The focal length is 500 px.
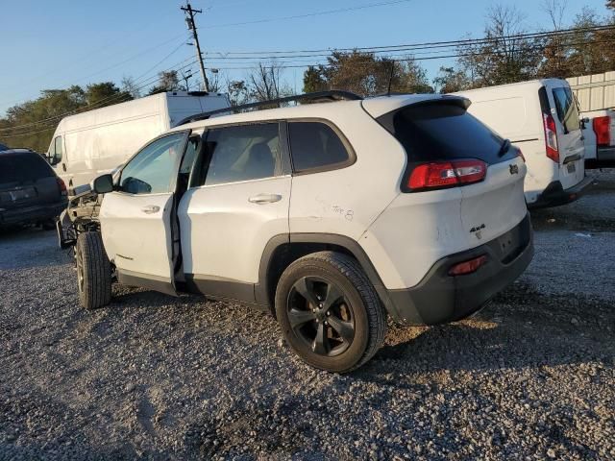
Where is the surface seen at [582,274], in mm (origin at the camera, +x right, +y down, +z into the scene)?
(2618, 416, 4727)

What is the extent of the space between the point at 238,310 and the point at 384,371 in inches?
71.0

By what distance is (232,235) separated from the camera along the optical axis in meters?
3.58

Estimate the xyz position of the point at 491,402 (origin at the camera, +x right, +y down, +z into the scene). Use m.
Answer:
(1.04, 0.98, 2.82)

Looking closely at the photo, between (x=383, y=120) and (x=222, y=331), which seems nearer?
(x=383, y=120)

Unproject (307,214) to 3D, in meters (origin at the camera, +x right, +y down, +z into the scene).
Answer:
(0.00, -0.10, 3.12)

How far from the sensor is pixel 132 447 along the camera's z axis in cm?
273

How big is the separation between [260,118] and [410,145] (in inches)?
48.6

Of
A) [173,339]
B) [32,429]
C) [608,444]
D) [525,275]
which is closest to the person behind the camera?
[608,444]

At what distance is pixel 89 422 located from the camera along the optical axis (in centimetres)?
301

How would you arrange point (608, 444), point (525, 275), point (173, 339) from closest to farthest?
point (608, 444) < point (173, 339) < point (525, 275)

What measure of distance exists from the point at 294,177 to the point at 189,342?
67.3 inches

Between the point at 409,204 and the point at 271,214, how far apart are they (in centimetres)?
97

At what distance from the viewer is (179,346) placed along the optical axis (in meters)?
3.99

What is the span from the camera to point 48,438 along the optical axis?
288 cm

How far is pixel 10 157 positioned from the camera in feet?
32.6

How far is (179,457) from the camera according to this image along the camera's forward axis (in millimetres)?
2602

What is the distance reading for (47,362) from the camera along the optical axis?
3.92 m

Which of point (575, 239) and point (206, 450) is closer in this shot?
point (206, 450)

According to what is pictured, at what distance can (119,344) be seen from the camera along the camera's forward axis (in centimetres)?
414

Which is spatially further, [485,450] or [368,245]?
[368,245]

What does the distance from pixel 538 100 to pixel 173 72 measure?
42.3 metres

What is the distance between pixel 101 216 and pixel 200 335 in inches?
68.6
